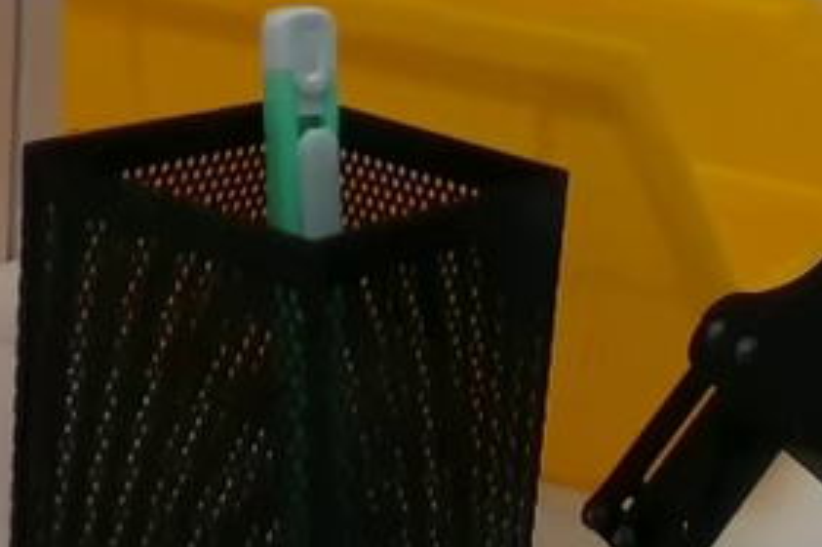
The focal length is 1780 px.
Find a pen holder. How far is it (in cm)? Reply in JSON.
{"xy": [279, 434], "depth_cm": 29.7}
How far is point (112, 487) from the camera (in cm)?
31.9
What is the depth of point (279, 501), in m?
0.300
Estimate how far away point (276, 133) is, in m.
0.360
